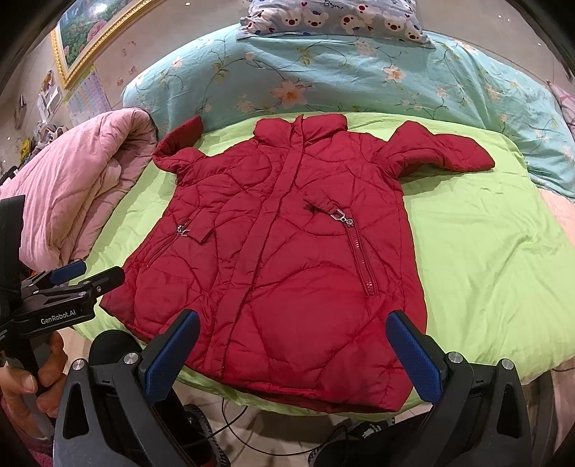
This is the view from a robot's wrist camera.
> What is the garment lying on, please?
A bed with a light green sheet
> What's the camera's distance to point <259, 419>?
49.5 cm
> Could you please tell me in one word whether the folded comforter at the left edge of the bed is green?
Pink
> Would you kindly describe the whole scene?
A dark red quilted jacket is spread out on a bed, with a pink comforter to the left and a light blue floral cover and a patterned pillow behind it. Black gripper jaws with blue parts reach in from the bottom, and a hand holds a black handle at the lower left. A gold-framed picture hangs on the wall at the upper left.
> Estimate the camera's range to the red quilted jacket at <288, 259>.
31.0 cm
